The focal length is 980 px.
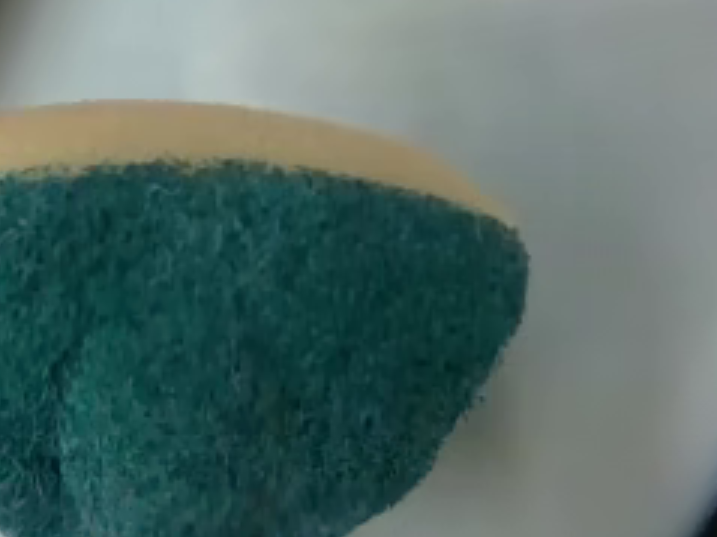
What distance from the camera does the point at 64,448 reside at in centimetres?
8.4

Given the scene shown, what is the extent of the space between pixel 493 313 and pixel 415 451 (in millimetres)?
15

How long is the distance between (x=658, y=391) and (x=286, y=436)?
0.427 feet

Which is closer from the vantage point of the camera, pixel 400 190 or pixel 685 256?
pixel 400 190

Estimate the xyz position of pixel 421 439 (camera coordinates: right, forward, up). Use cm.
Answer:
(0.6, 9.6, -1.6)

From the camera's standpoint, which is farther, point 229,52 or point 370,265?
point 229,52

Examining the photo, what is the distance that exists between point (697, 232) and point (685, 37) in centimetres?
3.7

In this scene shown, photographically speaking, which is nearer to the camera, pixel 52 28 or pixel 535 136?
pixel 52 28

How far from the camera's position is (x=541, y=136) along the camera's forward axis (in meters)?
0.191

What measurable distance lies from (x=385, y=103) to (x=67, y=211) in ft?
0.361

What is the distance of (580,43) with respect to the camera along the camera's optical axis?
190 millimetres

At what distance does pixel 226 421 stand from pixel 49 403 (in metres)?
0.016

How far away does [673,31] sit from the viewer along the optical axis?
19.3 centimetres

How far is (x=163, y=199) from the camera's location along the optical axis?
0.083 m

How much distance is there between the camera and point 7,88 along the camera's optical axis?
6.65 inches

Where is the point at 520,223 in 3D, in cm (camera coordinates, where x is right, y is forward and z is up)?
(3.0, 19.2, 0.9)

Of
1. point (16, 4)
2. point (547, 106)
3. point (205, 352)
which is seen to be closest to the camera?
point (205, 352)

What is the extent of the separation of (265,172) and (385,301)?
0.017 meters

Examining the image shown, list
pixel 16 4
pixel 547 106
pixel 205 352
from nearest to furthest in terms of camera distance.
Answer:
1. pixel 205 352
2. pixel 16 4
3. pixel 547 106

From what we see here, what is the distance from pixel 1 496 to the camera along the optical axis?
0.274 ft

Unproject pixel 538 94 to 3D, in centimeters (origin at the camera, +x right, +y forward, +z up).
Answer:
(3.3, 19.0, 3.3)

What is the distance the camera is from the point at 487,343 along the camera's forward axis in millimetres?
97

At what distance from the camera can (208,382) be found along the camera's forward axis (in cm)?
8.5
